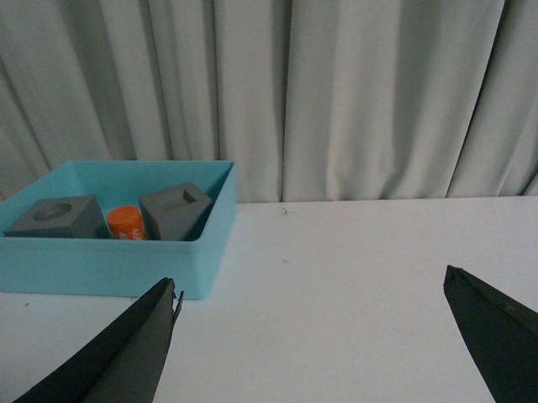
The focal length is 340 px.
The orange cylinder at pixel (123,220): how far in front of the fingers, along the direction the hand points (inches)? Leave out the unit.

12.1

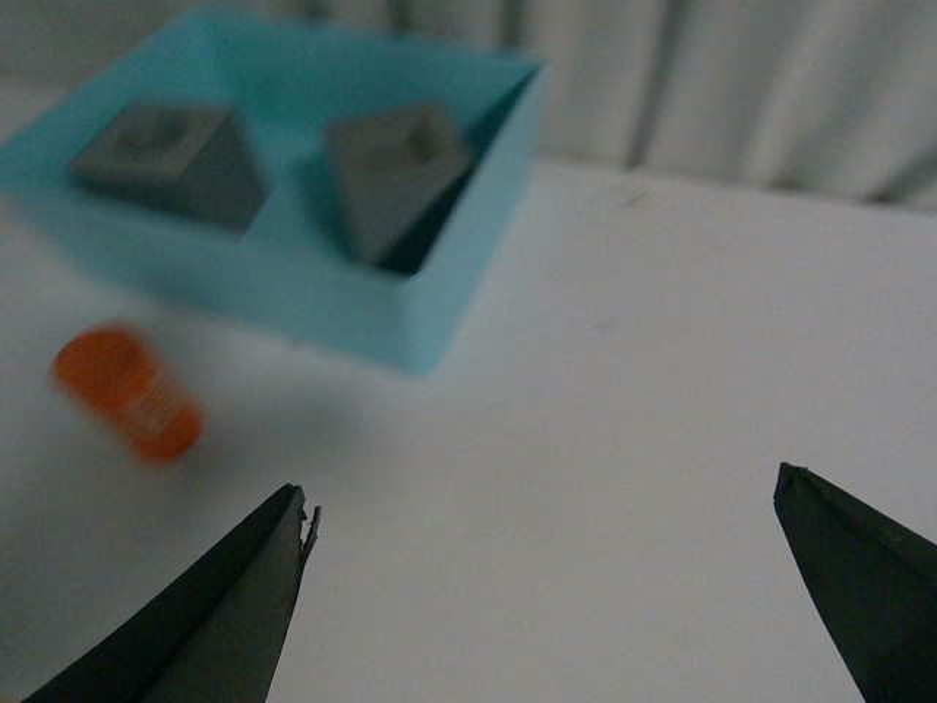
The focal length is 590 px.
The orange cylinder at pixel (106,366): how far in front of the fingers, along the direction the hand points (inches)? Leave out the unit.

7.6

